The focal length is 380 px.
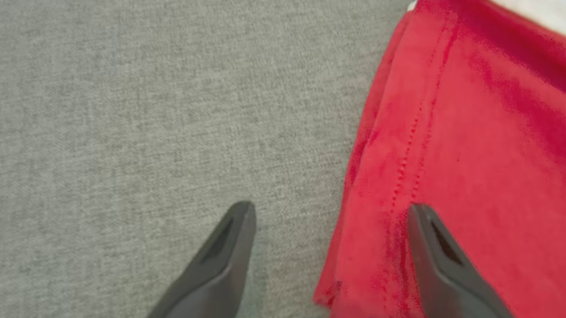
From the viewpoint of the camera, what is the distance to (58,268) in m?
0.12

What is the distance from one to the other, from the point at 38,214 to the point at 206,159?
5.4cm

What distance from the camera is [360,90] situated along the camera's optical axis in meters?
0.14

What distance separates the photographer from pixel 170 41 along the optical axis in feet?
0.52

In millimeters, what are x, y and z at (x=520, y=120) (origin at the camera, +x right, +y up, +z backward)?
(79, 13, -119)

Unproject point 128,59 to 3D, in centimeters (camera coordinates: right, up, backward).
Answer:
(-5.9, 3.8, -15.5)

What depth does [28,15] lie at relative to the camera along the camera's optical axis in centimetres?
17.2

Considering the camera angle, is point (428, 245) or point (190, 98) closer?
point (428, 245)

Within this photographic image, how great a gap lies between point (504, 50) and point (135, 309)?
14.7 centimetres

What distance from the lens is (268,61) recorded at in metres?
0.15

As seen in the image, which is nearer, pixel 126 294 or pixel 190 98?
pixel 126 294

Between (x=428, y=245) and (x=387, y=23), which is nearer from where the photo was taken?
(x=428, y=245)

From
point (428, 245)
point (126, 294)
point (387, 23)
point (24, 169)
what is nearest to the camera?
point (428, 245)

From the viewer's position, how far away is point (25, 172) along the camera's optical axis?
0.13 metres

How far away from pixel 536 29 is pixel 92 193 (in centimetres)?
15.6

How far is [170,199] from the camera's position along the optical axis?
123mm

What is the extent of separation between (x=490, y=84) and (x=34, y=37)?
0.578ft

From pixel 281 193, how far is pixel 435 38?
3.14 inches

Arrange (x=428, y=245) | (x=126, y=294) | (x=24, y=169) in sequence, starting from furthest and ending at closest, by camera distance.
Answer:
(x=24, y=169) → (x=126, y=294) → (x=428, y=245)

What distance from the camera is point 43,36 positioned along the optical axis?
164 millimetres

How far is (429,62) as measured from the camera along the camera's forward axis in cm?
13.2

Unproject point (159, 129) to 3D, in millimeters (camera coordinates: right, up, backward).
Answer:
(-42, 10, -137)

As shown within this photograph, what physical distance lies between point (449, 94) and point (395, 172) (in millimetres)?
37
